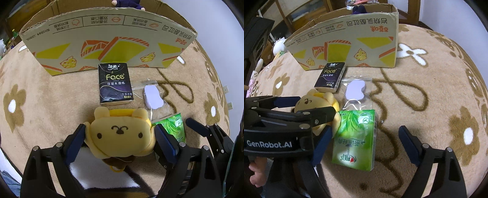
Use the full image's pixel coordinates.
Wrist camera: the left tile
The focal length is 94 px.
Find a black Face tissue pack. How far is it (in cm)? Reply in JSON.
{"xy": [115, 84], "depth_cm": 13.1}
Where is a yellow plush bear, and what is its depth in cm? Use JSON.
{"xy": [120, 135], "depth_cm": 9.4}
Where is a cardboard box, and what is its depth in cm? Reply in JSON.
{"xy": [106, 45], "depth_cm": 10.3}
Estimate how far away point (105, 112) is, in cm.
11.5
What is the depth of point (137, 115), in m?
0.111
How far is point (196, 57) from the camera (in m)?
0.217
